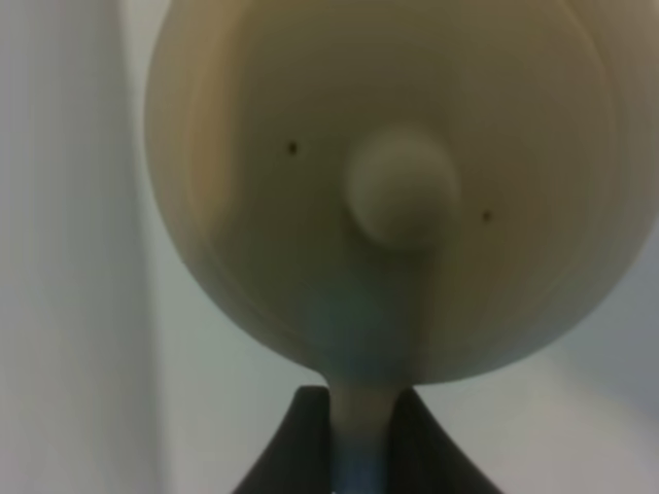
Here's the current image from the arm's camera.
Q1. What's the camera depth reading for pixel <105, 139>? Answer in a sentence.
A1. The camera sees pixel <105, 139> at a depth of 0.305 meters.

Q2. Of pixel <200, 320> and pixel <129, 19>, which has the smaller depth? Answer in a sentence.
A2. Between pixel <200, 320> and pixel <129, 19>, the one more in the foreground is pixel <129, 19>.

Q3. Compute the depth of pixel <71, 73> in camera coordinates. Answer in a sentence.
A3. The distance from the camera to pixel <71, 73> is 0.297 meters.

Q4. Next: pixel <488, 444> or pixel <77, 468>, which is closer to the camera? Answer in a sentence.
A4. Comparing how far pixel <488, 444> and pixel <77, 468> are from the camera, the nearer is pixel <488, 444>.

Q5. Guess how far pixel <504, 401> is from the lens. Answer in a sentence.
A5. The distance between the lens and pixel <504, 401> is 0.236 meters.

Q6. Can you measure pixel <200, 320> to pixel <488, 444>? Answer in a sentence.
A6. The segment joining pixel <200, 320> and pixel <488, 444> has a length of 0.153 meters.

